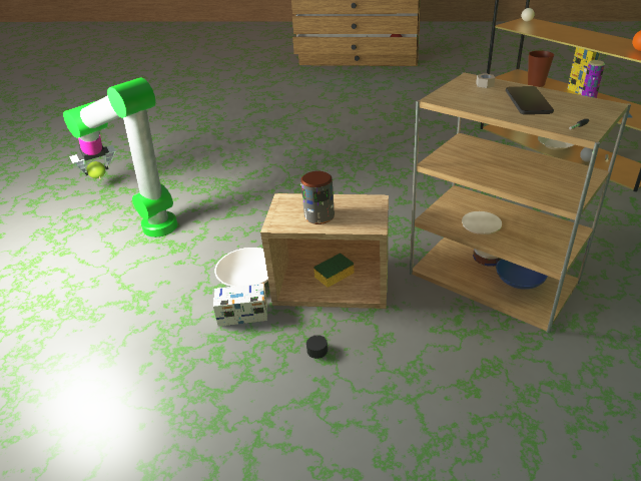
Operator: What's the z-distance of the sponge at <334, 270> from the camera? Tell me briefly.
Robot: 1.44 metres.
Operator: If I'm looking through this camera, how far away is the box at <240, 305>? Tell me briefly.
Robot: Looks like 1.34 metres.
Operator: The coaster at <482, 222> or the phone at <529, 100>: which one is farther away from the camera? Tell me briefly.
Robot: The coaster is further.
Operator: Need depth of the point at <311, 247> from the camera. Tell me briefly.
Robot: Roughly 1.51 metres from the viewpoint.
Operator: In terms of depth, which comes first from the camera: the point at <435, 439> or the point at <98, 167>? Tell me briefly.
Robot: The point at <435, 439>, I think.
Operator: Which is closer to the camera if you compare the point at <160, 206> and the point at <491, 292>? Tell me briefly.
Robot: Pretty sure it's the point at <491, 292>.
